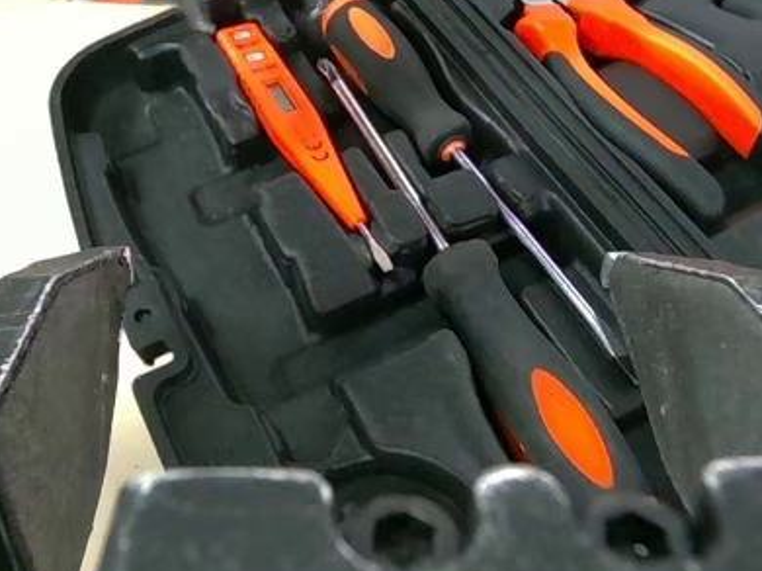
Side to side, the width of the tester screwdriver is about 0.7 inches.
The tester screwdriver appears at a camera distance of 10.2 inches.
